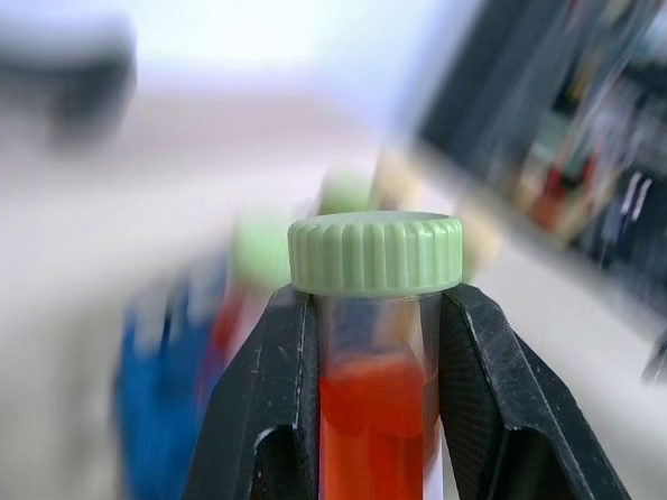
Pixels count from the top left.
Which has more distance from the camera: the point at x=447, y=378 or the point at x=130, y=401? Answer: Farther: the point at x=130, y=401
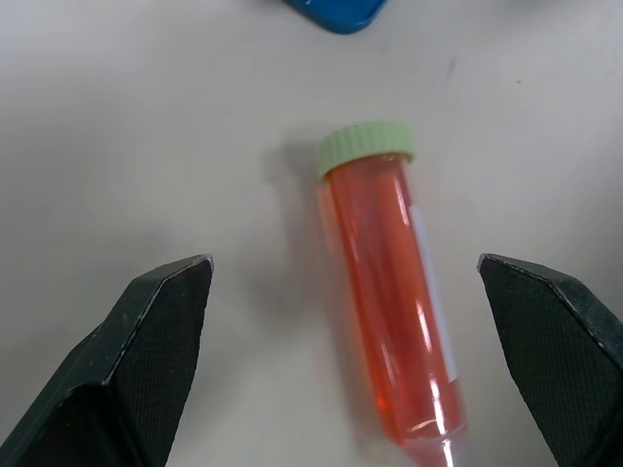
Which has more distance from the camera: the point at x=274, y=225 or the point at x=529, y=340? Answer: Farther: the point at x=274, y=225
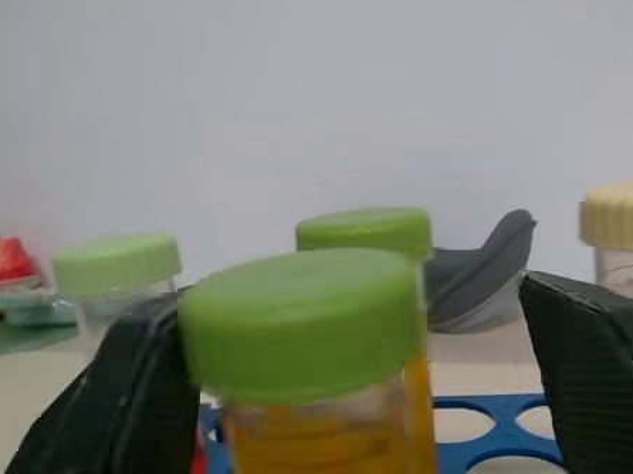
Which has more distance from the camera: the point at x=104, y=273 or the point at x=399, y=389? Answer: Farther: the point at x=104, y=273
